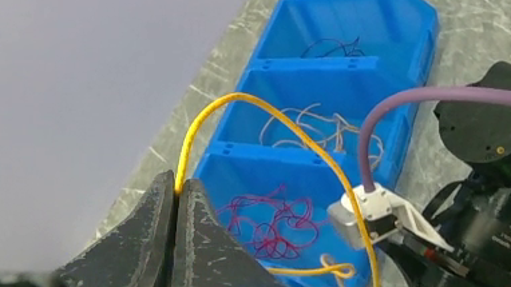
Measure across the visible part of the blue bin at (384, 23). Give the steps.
Physical span ≈ 24.8 cm
Edges: (272, 16), (435, 38)
Span in pixels = √((435 − 272)² + (38 − 16)²) = 164 px
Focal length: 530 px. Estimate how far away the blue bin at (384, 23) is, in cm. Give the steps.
Depth = focal length × physical span ÷ span in pixels = 530 × 24.8 ÷ 164 = 80.1 cm
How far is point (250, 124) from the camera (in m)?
0.793
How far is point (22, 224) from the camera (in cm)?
81.8
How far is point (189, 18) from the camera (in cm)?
101.0
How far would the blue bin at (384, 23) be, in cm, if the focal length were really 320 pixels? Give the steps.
Depth = focal length × physical span ÷ span in pixels = 320 × 24.8 ÷ 164 = 48.4 cm
